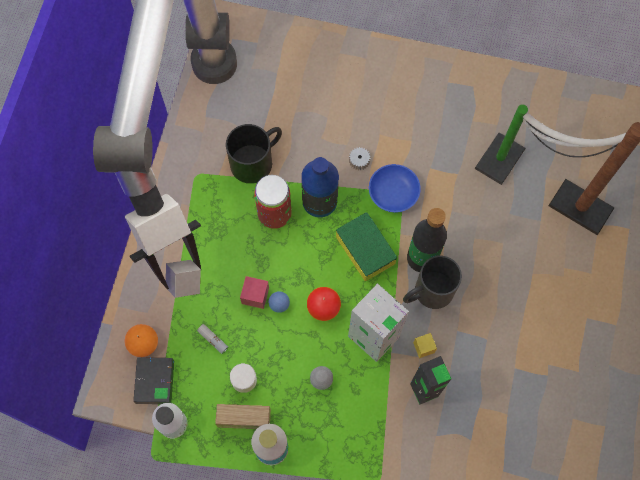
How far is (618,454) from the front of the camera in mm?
1692

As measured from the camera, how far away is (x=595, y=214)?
1828 millimetres

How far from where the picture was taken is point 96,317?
2.39 m

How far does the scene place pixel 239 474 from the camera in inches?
100.25

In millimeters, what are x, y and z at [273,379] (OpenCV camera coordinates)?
(-86, 259, 1733)

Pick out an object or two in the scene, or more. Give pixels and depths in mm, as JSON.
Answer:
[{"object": "sponge", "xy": [366, 246], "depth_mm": 1778}, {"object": "box", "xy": [430, 380], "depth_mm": 1553}]

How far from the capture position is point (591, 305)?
1783 millimetres

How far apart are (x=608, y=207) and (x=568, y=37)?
132.4 cm

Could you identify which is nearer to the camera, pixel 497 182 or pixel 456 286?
pixel 456 286

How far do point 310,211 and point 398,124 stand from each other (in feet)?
0.88

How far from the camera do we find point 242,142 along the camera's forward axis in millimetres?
1864

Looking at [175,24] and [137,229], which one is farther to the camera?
[175,24]

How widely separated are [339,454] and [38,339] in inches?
28.86

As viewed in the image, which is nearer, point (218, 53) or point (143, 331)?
point (143, 331)

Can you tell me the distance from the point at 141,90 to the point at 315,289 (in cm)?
52.7

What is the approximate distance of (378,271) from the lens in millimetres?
1781

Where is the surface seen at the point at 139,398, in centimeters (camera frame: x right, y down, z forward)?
(-32.7, 28.7, 169.4)

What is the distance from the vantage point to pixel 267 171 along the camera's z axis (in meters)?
1.85
